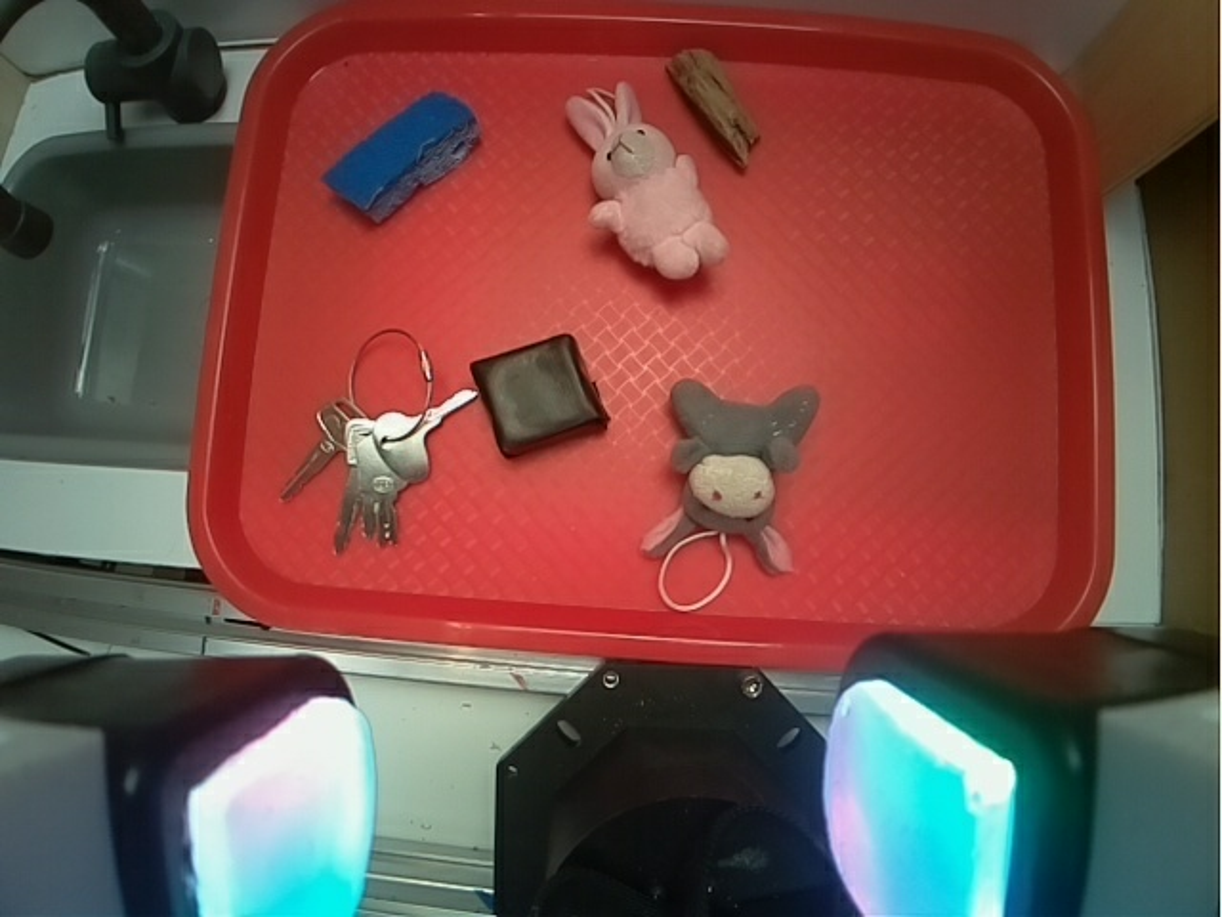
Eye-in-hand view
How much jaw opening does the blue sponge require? 1.4 in.
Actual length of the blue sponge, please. 2.9 in.
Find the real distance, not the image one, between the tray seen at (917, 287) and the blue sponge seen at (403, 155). 10.0 in.
